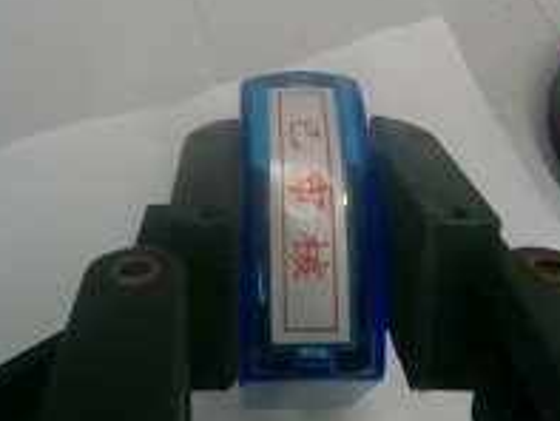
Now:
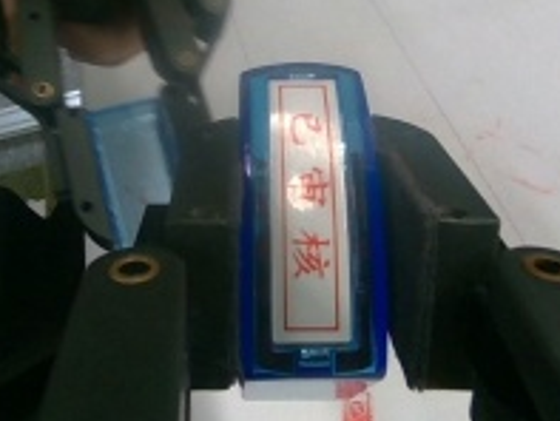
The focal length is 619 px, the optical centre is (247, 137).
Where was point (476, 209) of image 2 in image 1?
on the gripper
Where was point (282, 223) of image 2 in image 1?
moved
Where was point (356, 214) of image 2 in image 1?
moved
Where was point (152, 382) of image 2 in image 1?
on the gripper
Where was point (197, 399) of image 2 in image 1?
[20, 250]
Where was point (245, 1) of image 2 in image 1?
out of view
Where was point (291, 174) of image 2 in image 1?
moved
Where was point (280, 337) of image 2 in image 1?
moved
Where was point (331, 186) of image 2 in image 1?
moved
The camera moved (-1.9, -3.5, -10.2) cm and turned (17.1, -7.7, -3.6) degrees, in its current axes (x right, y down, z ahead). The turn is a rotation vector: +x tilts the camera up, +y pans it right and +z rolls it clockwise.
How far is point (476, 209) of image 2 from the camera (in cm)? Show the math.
In image 1: it moves with the camera, so can't triangulate
Estimated depth ≈ 7.7 cm
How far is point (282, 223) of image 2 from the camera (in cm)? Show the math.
In image 1: it moved, so can't triangulate
Estimated depth ≈ 8.9 cm
